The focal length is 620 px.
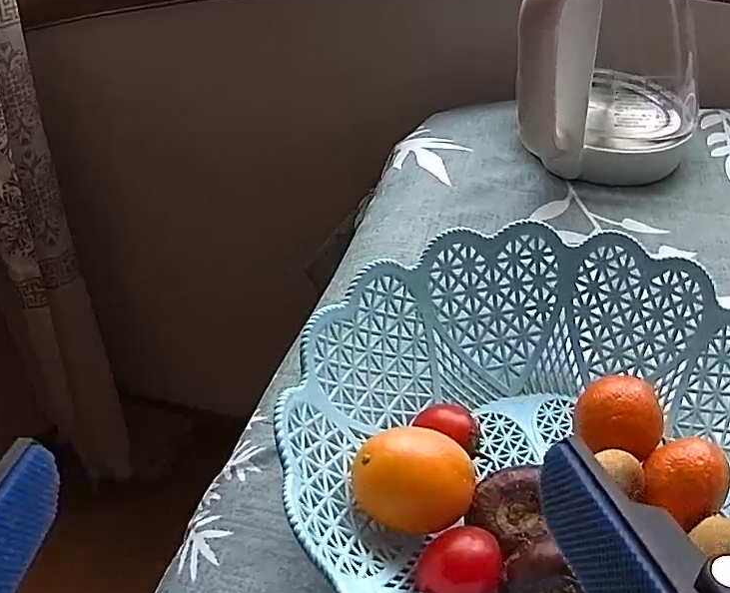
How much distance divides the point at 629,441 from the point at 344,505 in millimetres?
110

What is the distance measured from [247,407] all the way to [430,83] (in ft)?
2.19

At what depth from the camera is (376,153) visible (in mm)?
741

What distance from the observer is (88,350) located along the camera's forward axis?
93.7 centimetres

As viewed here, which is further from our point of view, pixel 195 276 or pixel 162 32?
pixel 195 276

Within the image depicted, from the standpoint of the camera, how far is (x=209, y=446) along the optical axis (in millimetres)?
1165

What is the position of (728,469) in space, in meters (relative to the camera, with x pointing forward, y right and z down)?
(0.199, 0.141, 0.066)

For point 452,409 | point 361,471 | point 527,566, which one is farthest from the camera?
point 452,409

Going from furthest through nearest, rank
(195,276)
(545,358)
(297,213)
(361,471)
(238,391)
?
(238,391)
(195,276)
(297,213)
(545,358)
(361,471)

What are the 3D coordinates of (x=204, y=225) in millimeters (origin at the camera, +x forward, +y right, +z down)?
(873, -234, -105)

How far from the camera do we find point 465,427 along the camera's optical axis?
0.761ft

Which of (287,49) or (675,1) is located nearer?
(675,1)

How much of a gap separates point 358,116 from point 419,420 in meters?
0.55

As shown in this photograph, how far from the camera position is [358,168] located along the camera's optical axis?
758mm

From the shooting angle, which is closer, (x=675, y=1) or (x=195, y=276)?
(x=675, y=1)

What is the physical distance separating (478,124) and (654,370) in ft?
1.05

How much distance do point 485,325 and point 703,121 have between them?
1.293 feet

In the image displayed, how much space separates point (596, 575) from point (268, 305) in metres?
0.86

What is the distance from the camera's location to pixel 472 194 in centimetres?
41.2

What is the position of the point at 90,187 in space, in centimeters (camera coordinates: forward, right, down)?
(89.3, -43.3, -17.3)

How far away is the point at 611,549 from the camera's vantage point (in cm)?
8.5

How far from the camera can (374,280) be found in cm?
25.4

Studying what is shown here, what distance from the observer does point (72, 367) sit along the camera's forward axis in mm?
928
